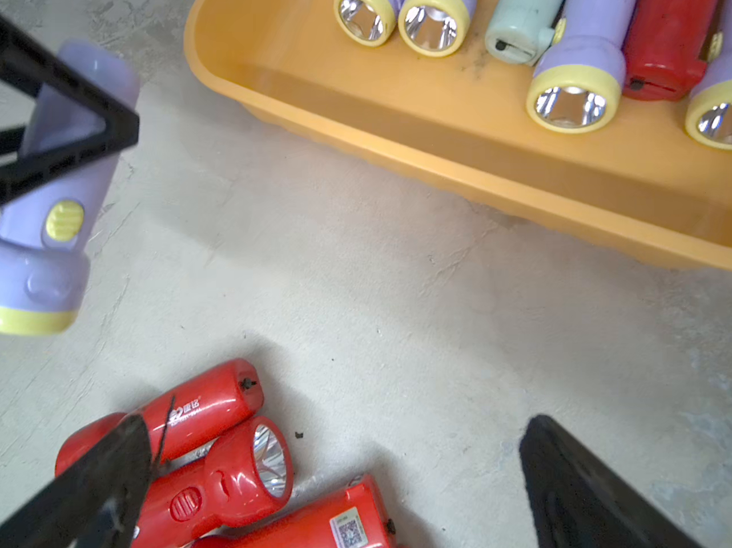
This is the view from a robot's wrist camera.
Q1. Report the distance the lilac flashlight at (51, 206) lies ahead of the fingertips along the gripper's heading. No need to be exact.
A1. 8 centimetres.

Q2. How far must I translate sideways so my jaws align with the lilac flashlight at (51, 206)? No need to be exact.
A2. 12 centimetres left.

